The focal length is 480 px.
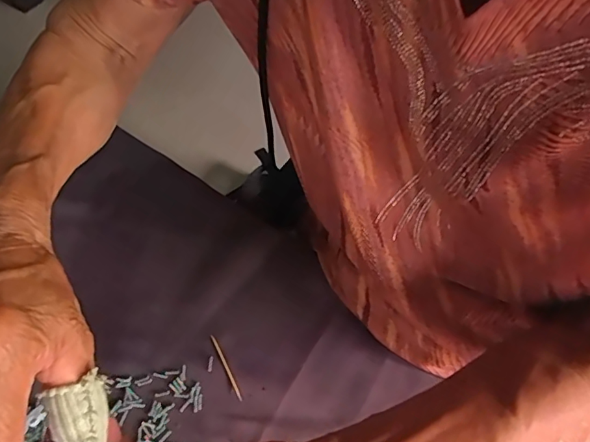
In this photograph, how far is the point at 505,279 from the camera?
0.30m

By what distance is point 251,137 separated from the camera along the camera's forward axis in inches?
45.57

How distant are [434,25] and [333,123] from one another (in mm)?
82

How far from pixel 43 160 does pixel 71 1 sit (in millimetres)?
145

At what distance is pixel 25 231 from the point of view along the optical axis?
0.21 metres

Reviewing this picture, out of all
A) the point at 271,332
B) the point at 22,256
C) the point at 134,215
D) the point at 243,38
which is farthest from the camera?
the point at 134,215

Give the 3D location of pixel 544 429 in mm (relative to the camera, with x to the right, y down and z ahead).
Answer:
(125, 104, 241)

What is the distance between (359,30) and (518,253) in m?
0.15

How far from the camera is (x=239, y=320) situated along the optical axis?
16.51 inches

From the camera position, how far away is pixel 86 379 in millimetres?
185

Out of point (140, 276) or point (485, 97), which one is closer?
point (485, 97)

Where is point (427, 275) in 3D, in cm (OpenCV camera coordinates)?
(9.5, 3.9, 34.5)

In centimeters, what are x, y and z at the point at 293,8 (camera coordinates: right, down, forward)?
(-0.1, -12.4, 28.2)

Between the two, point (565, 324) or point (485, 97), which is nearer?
point (485, 97)

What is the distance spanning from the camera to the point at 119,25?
0.32 metres

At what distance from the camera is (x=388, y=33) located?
0.779 ft

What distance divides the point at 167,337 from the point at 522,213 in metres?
0.30

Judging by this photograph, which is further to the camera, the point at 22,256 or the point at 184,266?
the point at 184,266

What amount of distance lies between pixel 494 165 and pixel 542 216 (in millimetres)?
36

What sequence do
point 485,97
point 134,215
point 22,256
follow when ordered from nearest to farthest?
point 22,256 < point 485,97 < point 134,215

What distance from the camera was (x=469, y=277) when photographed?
0.33 m

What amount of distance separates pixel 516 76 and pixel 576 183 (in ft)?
0.18

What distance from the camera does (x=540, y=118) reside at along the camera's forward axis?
0.21 metres
